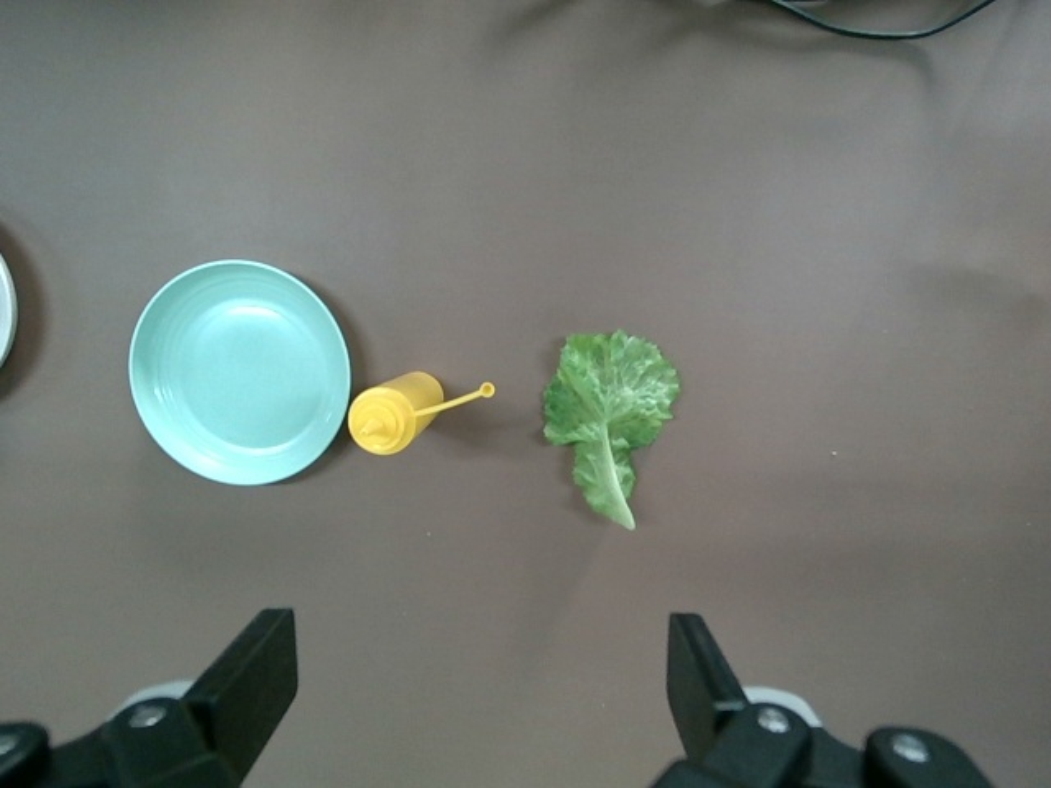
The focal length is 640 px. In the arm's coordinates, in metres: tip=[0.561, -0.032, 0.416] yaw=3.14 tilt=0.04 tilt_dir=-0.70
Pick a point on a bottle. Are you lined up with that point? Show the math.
Bottle: at (396, 416)
Going straight down, the gripper lands at: (528, 421)
Gap right in the picture ≈ -0.087 m
Gap up in the picture ≈ 0.024 m
Picture right, in the arm's axes = (cos(yaw), sin(yaw)) = (cos(3.14), sin(3.14)) = (-1.000, 0.002)
Picture up, in the arm's axes = (-sin(yaw), cos(yaw)) = (-0.002, -1.000)
Move = gap right × picture right + gap up × picture up = -0.087 × (-1.000, 0.002) + 0.024 × (-0.002, -1.000) = (0.087, -0.024) m
Goal = tip + move = (0.561, -0.032) + (0.087, -0.024) = (0.648, -0.056) m
Length of the move = √(0.087² + (-0.024)²) = 0.090 m
Lined up (within 0.02 m)? 0.090 ≥ 0.02, so no
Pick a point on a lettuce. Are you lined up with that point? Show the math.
Lettuce: at (611, 403)
Going straight down, the gripper lands at: (528, 421)
Gap right in the picture ≈ 0.073 m
Gap up in the picture ≈ 0.018 m
Picture right, in the arm's axes = (cos(yaw), sin(yaw)) = (cos(3.14), sin(3.14)) = (-1.000, 0.002)
Picture up, in the arm's axes = (-sin(yaw), cos(yaw)) = (-0.002, -1.000)
Move = gap right × picture right + gap up × picture up = 0.073 × (-1.000, 0.002) + 0.018 × (-0.002, -1.000) = (-0.073, -0.018) m
Goal = tip + move = (0.561, -0.032) + (-0.073, -0.018) = (0.488, -0.050) m
Length of the move = √((-0.073)² + (-0.018)²) = 0.075 m
Lined up (within 0.02 m)? 0.075 ≥ 0.02, so no
